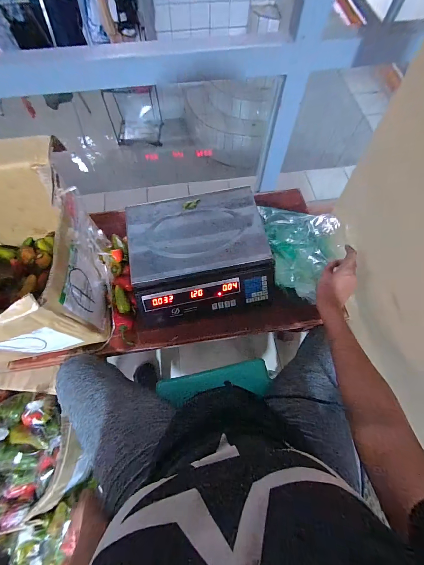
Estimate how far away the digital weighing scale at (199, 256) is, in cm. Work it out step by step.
Edges: (129, 269), (269, 243)
True span ≈ 36.3 cm
Span in the image = √((269 − 129)² + (269 − 243)²) = 142 px
Focal length ≈ 250 px
Distance = focal length × true span / span in the image = 250 × 36.3 / 142 = 63.9 cm
